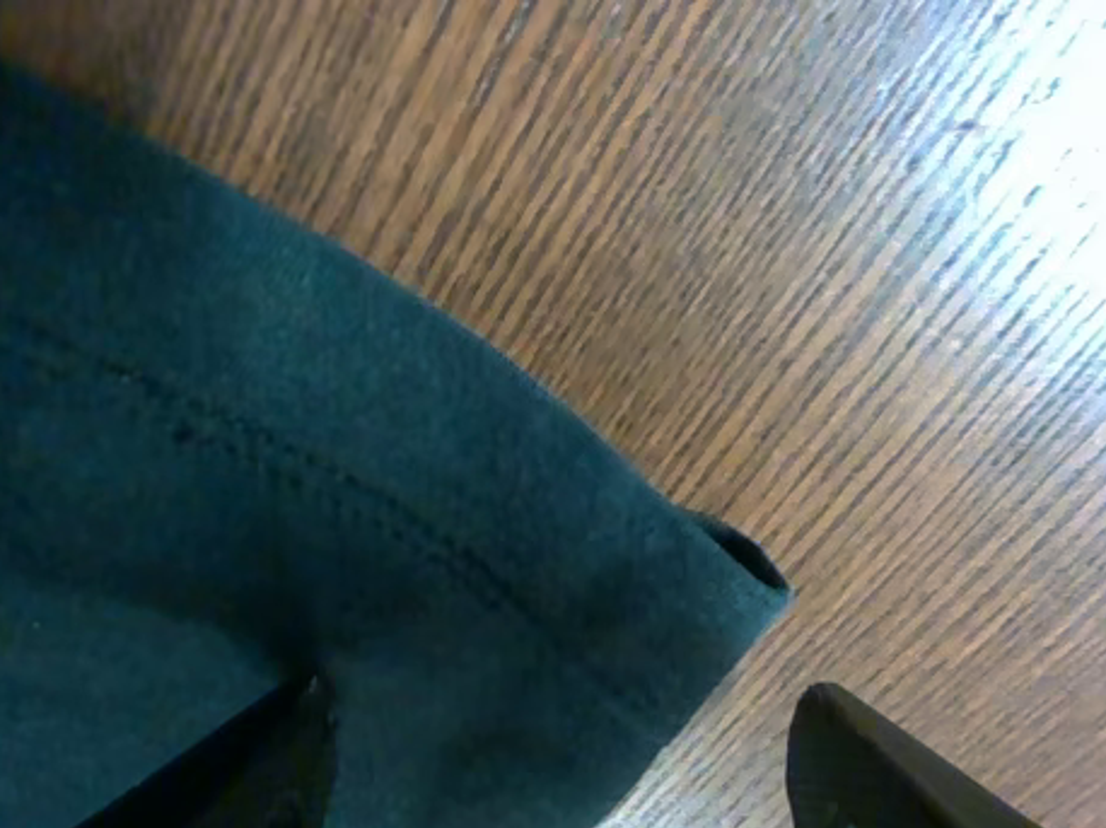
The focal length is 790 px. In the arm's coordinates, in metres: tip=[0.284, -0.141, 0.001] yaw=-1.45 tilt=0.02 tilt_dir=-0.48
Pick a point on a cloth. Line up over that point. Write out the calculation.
Cloth: at (189, 481)
Where the gripper would land: (559, 684)
Error right in the image ~ -0.042 m
Error up in the image ~ 0.029 m
Image right, in the arm's axes = (cos(yaw), sin(yaw)) = (cos(-1.45), sin(-1.45)) = (0.121, -0.993)
Image up, in the arm's axes = (-sin(yaw), cos(yaw)) = (0.993, 0.121)
Move = error right * image right + error up * image up = -0.042 * (0.121, -0.993) + 0.029 * (0.993, 0.121) = (0.024, 0.045) m
New position = tip + move = (0.284, -0.141) + (0.024, 0.045) = (0.308, -0.096) m
Length of the move = sqrt(0.024**2 + 0.045**2) = 0.051 m
Lined up before the move (within 0.02 m)? 0.051 >= 0.02, so no
